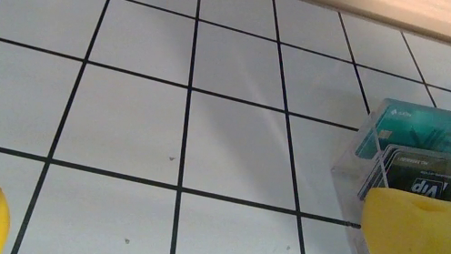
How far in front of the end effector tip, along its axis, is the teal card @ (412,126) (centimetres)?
Looks like 17.3 cm.
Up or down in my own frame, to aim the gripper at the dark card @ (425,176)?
Move down.
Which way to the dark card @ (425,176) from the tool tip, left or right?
I'm going with right.
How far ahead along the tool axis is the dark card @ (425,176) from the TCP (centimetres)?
About 14.6 cm.
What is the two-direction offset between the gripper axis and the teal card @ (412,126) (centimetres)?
Move 18.6 cm to the right and 9.3 cm down.
